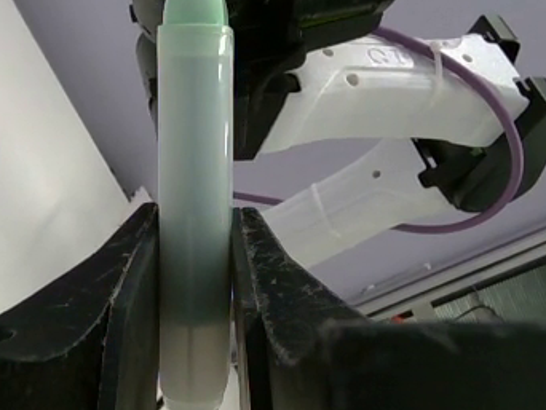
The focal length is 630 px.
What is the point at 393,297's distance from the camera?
36.81 inches

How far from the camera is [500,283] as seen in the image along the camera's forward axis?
972 millimetres

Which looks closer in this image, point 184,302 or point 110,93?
point 184,302

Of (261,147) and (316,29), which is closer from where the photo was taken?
(316,29)

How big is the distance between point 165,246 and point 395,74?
0.28 meters

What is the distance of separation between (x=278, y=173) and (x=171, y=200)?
73.7 centimetres

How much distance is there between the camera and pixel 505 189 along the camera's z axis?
460 millimetres

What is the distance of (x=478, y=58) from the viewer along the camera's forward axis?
40.2 centimetres

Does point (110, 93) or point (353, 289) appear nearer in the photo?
point (110, 93)

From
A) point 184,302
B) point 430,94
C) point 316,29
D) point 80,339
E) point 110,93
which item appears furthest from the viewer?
point 110,93

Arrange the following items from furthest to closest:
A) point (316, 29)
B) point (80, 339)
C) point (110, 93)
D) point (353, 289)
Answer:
1. point (353, 289)
2. point (110, 93)
3. point (316, 29)
4. point (80, 339)

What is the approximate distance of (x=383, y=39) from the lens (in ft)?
1.24

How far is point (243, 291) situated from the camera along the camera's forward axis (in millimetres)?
95

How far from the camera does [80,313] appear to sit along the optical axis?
82mm

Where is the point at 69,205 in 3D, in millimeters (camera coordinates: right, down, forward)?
(-213, 0, 642)

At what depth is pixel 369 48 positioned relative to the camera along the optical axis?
0.37m

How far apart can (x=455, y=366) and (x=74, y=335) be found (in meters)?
0.05

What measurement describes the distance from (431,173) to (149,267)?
1.298 ft

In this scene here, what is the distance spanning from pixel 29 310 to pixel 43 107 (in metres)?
0.65

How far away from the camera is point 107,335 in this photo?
2.87 inches

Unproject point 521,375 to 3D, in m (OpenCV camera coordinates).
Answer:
(0.013, 0.009, 0.034)

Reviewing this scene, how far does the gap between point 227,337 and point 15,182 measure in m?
0.54

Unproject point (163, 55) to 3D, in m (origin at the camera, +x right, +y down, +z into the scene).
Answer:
(-0.021, -0.029, 0.117)
